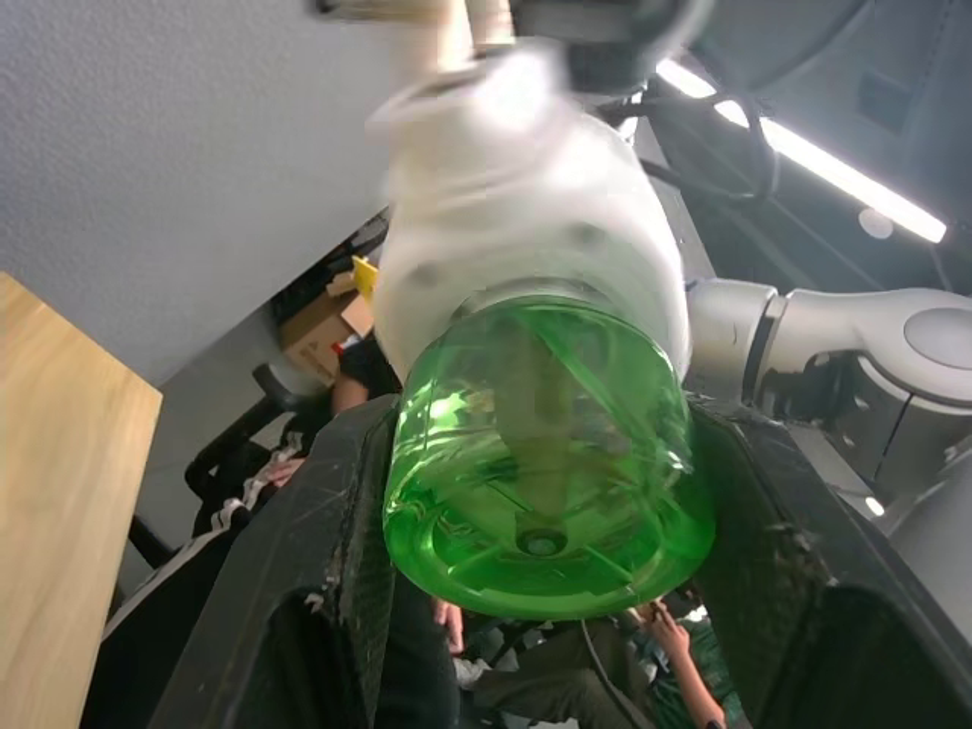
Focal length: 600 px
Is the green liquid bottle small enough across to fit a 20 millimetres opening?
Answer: no
